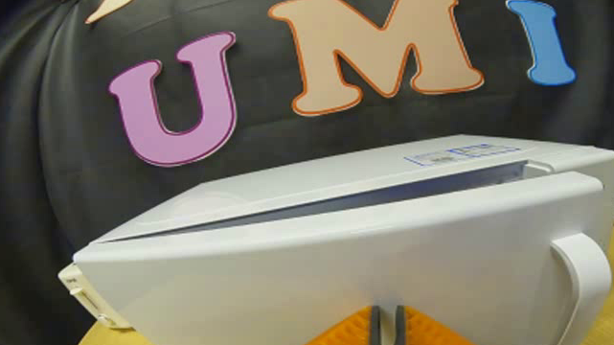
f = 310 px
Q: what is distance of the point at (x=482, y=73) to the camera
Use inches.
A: ~20.0 in
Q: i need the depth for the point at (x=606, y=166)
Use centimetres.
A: ~13.9 cm
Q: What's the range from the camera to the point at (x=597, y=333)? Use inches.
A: ~6.5 in
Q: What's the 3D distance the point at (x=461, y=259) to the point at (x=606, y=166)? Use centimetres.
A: ~15.0 cm
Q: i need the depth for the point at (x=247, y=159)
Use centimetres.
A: ~56.4 cm
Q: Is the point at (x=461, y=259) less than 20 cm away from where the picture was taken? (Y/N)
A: Y
